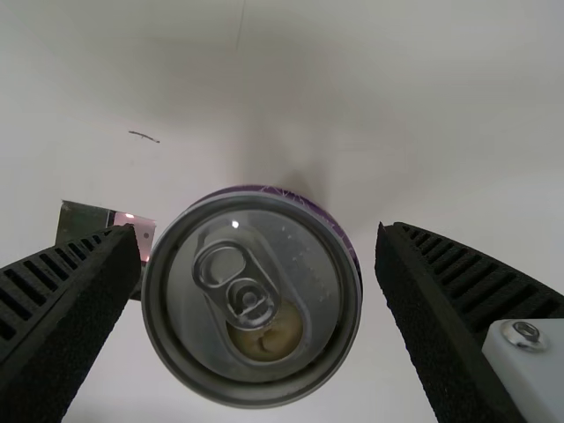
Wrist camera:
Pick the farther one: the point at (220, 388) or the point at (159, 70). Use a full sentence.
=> Between the point at (220, 388) and the point at (159, 70), the object deeper in the scene is the point at (159, 70).
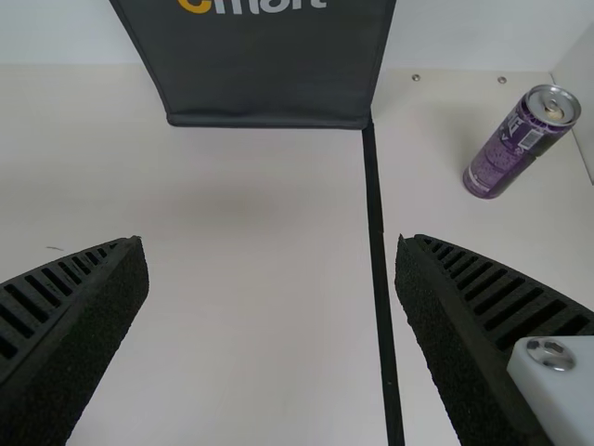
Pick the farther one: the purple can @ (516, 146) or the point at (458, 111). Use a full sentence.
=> Between the purple can @ (516, 146) and the point at (458, 111), the object deeper in the scene is the point at (458, 111).
